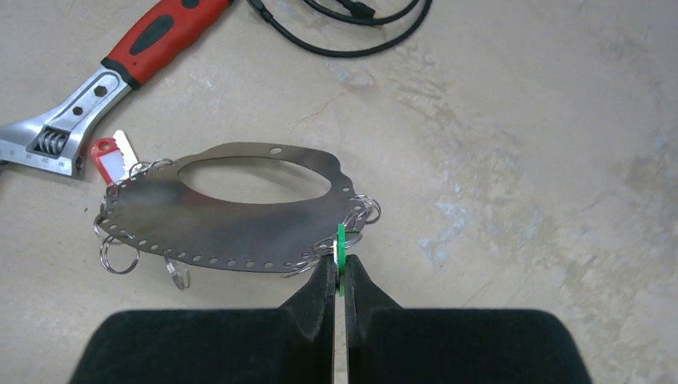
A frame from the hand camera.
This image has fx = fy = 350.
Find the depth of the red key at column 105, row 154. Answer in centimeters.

25.1 cm

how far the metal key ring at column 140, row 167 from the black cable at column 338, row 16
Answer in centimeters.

20.2 cm

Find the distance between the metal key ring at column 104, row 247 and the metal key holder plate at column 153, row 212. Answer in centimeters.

6.7 cm

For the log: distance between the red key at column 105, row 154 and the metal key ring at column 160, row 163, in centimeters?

3.7 cm

